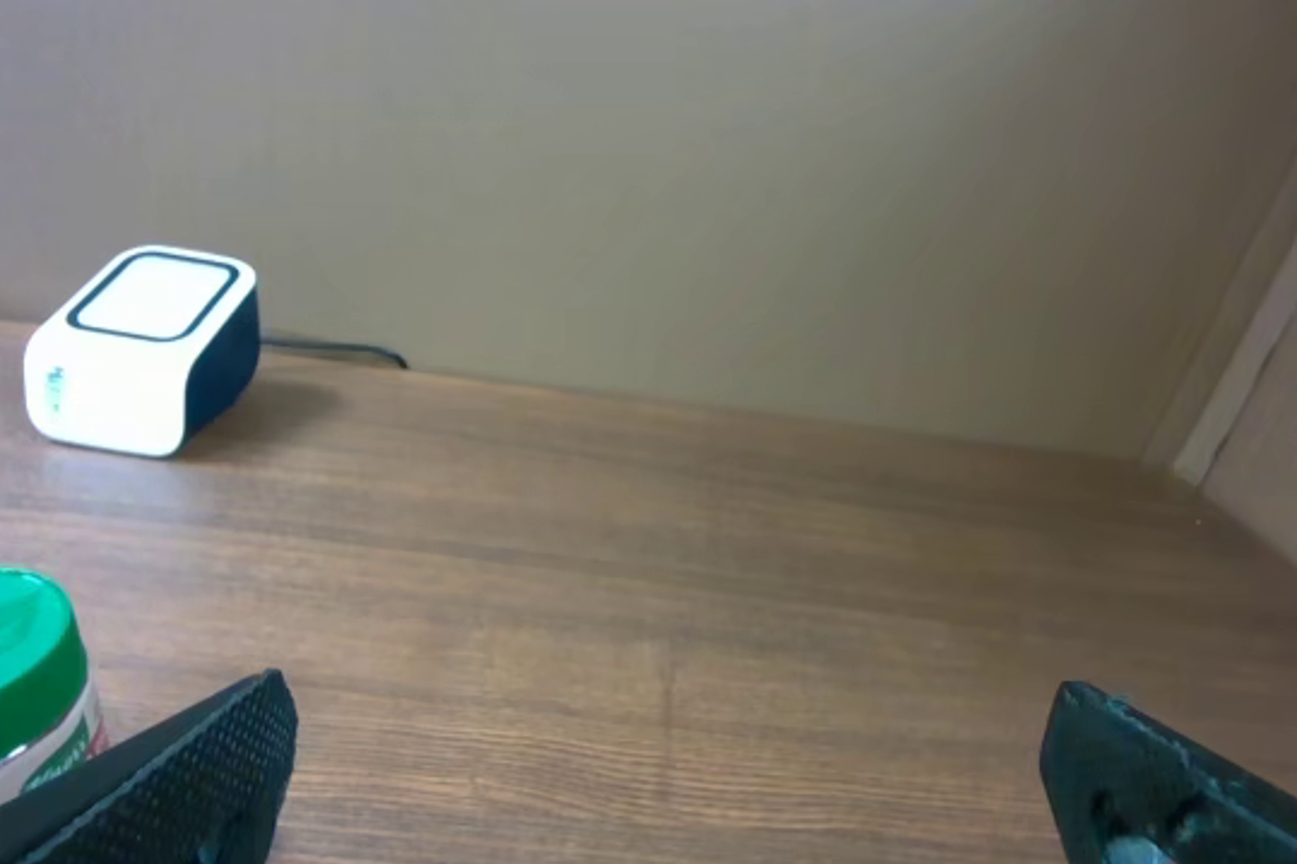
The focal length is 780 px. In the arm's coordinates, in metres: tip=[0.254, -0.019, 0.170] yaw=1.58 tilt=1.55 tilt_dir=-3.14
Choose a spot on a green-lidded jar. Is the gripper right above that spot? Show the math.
Green-lidded jar: at (6, 725)
Going straight down, the gripper lands: below the image
Error right in the image ≈ -0.158 m
Error up in the image ≈ 0.078 m
Image right, in the arm's axes = (cos(yaw), sin(yaw)) = (cos(1.58), sin(1.58)) = (-0.009, 1.000)
Image up, in the arm's axes = (-sin(yaw), cos(yaw)) = (-1.000, -0.009)
Move = error right * image right + error up * image up = -0.158 * (-0.009, 1.000) + 0.078 * (-1.000, -0.009) = (-0.077, -0.159) m
Goal = tip + move = (0.254, -0.019) + (-0.077, -0.159) = (0.177, -0.178) m
Length of the move = sqrt((-0.077)^2 + (-0.159)^2) = 0.177 m
Lined up (within 0.02 m)? 0.177 >= 0.02, so no
